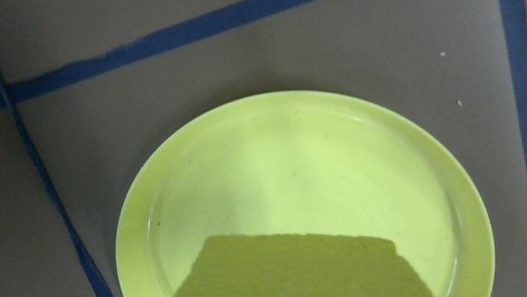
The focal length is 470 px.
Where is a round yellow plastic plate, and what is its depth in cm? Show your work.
Position in the image: (287, 162)
Edge pixels: (118, 226), (489, 223)
Size in the image = sqrt((489 - 118)^2 + (226 - 223)^2) = 371 px
Actual size ≈ 18.2 cm
Distance from the camera = focal length * actual size / size in the image = 470 * 18.2 / 371 = 23.1 cm
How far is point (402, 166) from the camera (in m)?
0.224
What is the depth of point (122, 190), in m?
0.247
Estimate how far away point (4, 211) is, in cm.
25.8
